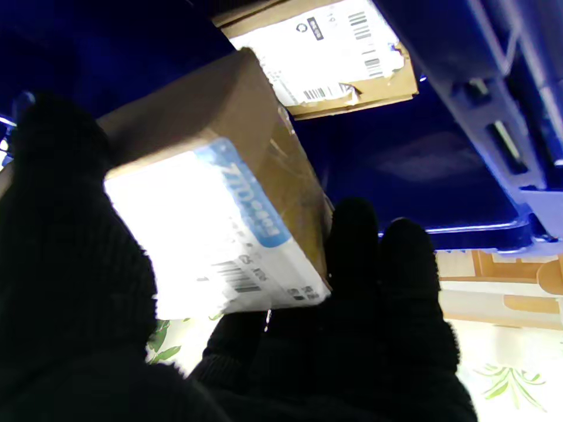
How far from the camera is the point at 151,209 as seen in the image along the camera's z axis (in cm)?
9.1

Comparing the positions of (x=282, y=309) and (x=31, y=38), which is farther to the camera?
(x=31, y=38)

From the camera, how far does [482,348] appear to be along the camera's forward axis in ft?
1.51

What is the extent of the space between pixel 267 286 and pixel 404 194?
0.585 ft

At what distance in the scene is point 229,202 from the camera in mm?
87

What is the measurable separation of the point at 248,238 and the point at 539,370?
522mm

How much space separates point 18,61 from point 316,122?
0.769ft

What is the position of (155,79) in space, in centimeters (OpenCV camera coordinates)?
(-7.7, -8.0, 19.7)

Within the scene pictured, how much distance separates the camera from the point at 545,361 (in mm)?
422

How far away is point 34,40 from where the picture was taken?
15.7cm

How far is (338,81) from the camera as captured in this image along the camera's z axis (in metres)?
0.23

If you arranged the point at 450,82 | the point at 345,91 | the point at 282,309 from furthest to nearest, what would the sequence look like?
the point at 345,91 > the point at 282,309 > the point at 450,82

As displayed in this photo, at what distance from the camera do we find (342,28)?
19.3cm

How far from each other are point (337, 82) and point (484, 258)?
1.430ft

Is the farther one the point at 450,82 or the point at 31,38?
the point at 31,38

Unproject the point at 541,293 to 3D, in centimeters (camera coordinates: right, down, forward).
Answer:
(36.8, 11.8, 45.7)

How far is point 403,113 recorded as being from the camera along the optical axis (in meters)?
0.28

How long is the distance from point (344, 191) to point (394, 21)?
9.30 inches

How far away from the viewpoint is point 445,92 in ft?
0.25

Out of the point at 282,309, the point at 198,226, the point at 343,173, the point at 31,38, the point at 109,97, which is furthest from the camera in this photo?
the point at 343,173

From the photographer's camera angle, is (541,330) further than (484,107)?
Yes

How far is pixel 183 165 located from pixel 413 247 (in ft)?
0.28

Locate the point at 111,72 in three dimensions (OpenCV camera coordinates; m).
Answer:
(-0.098, -0.079, 0.184)
